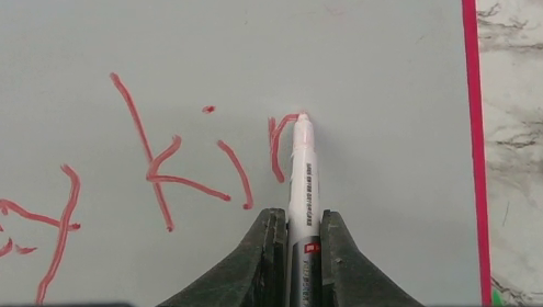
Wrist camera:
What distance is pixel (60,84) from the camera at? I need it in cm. Approximately 18.1 centimetres.
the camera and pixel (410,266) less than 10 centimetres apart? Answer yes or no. No.
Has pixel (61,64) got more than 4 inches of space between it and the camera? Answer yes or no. Yes.
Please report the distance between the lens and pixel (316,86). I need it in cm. Maybe 19.1 centimetres.
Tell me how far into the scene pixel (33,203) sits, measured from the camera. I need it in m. Maybe 0.197 metres.
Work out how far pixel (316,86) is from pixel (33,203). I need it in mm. That's roughly 121 millimetres.
